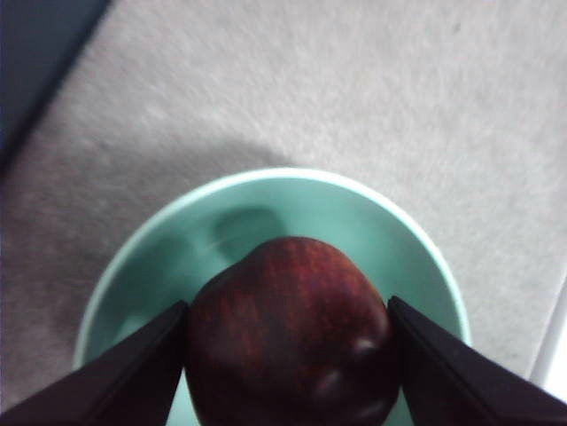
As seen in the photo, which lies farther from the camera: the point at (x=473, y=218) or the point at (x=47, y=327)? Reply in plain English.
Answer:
The point at (x=473, y=218) is further away.
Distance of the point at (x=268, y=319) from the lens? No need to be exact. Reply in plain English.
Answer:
Roughly 10 cm from the viewpoint.
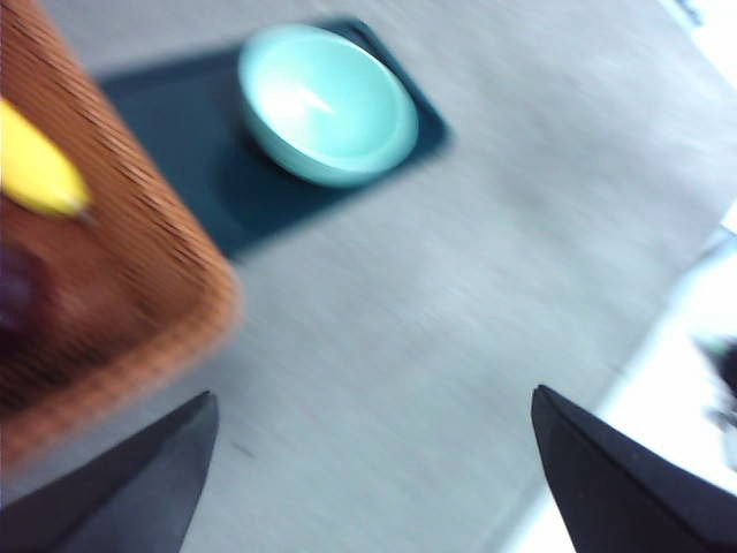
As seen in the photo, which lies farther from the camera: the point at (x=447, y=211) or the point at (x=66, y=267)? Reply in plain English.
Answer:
The point at (x=447, y=211) is further away.
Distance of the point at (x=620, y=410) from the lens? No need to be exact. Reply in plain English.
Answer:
Roughly 43 cm from the viewpoint.
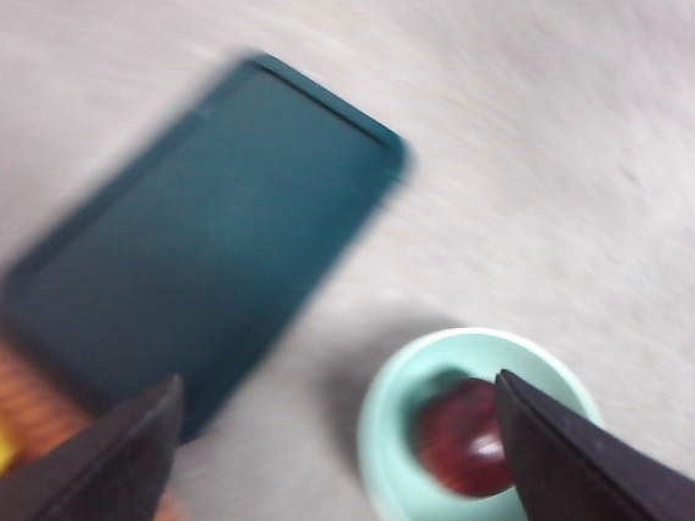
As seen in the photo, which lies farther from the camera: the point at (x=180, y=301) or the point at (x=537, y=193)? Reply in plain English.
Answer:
The point at (x=537, y=193) is further away.
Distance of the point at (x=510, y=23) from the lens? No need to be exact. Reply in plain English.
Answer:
Roughly 47 cm from the viewpoint.
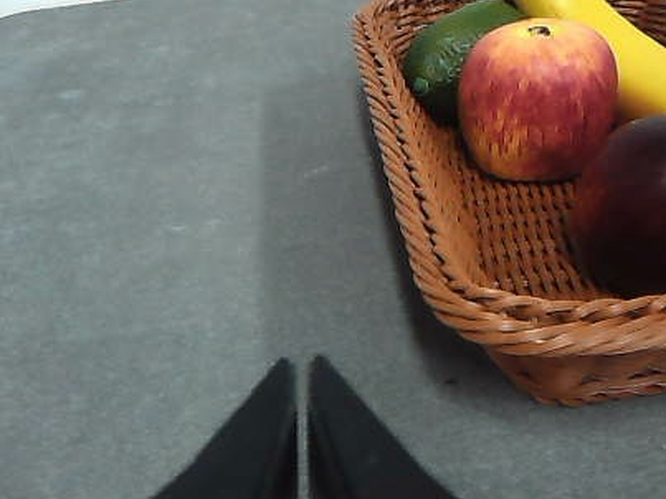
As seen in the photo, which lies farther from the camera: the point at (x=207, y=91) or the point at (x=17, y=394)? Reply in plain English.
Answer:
The point at (x=207, y=91) is further away.
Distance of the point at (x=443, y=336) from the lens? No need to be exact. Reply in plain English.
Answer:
Roughly 29 cm from the viewpoint.
